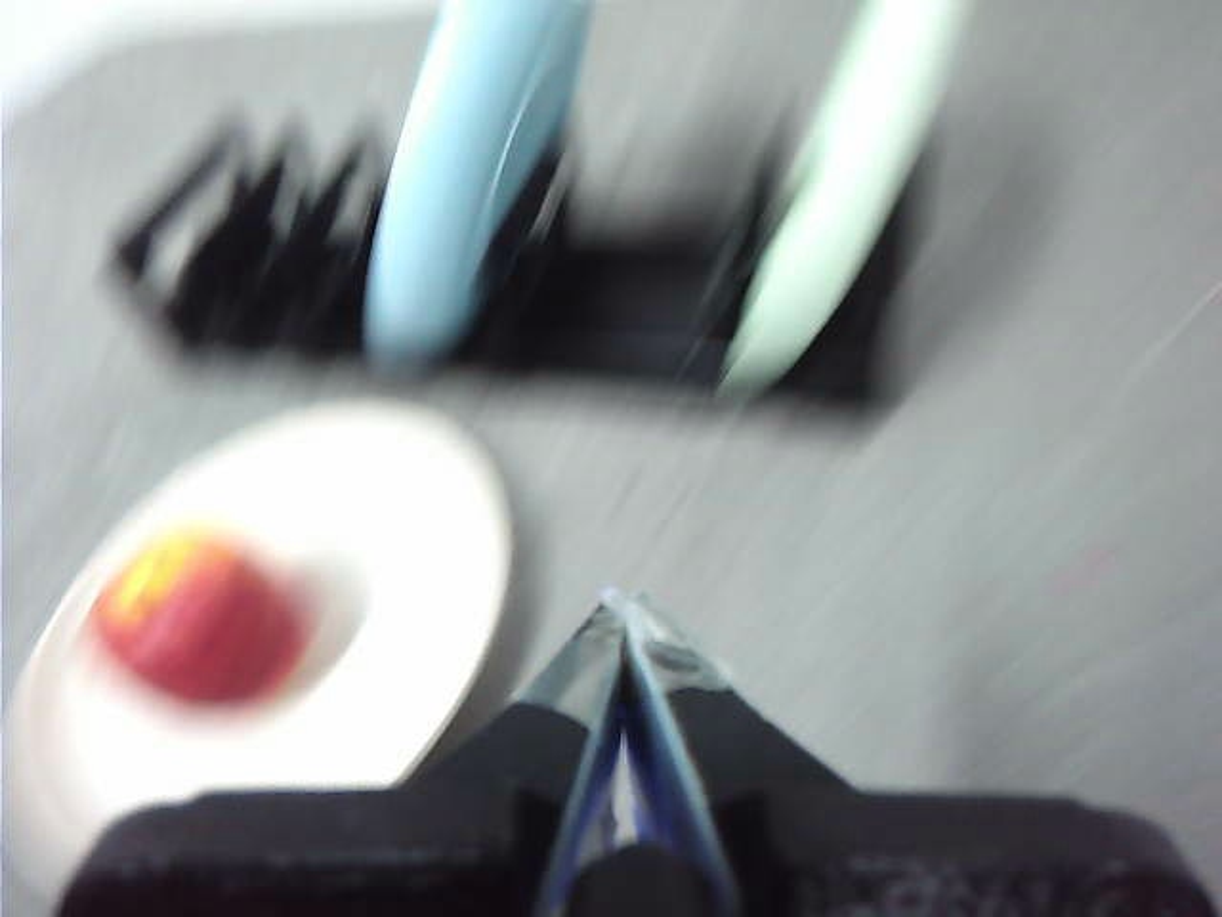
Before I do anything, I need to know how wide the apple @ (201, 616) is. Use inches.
2.8 in

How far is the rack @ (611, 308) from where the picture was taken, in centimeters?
About 46.7 cm from the camera.

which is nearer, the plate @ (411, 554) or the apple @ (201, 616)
Going with the apple.

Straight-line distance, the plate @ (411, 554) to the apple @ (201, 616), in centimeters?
Around 9.0 cm.

